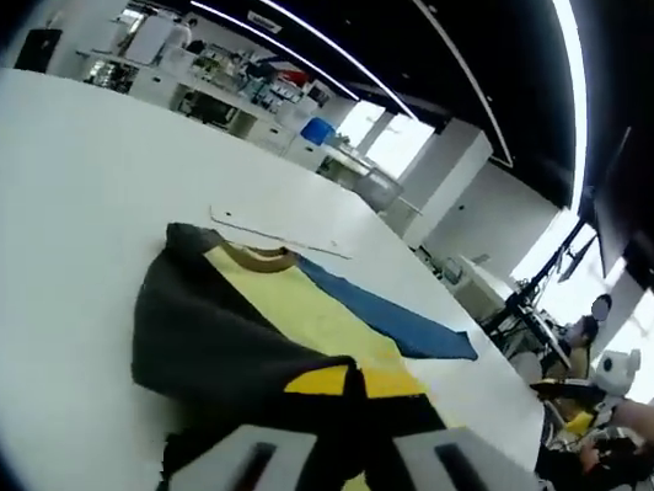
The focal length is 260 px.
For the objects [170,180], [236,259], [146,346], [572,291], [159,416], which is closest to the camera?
[159,416]

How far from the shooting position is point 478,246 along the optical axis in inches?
179.27

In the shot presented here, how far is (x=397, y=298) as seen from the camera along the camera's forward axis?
1.654ft

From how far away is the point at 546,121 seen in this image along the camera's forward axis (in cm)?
217.6

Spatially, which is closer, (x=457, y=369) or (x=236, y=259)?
(x=236, y=259)

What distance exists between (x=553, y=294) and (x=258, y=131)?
15.409 ft

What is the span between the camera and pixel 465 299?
220.3 cm

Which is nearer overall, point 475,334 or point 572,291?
point 475,334

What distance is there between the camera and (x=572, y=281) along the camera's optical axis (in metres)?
2.773

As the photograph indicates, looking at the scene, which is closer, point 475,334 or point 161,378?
point 161,378

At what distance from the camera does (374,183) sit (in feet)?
9.224

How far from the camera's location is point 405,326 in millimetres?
412

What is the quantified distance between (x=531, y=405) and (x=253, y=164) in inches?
39.91

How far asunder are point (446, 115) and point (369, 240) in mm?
5140

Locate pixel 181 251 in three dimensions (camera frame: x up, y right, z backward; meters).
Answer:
(-0.005, -0.154, -0.243)

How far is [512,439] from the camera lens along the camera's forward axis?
267mm

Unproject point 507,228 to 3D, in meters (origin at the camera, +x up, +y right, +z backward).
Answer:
(0.384, 3.517, -4.206)

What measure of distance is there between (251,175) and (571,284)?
15.505 feet

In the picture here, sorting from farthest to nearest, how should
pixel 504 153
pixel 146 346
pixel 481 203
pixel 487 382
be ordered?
1. pixel 481 203
2. pixel 504 153
3. pixel 487 382
4. pixel 146 346

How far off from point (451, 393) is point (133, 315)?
1.384 ft

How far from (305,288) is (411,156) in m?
5.855

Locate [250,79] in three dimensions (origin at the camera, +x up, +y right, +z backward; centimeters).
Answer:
(363.6, -176.9, -467.9)

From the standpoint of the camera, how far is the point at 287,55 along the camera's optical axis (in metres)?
5.518
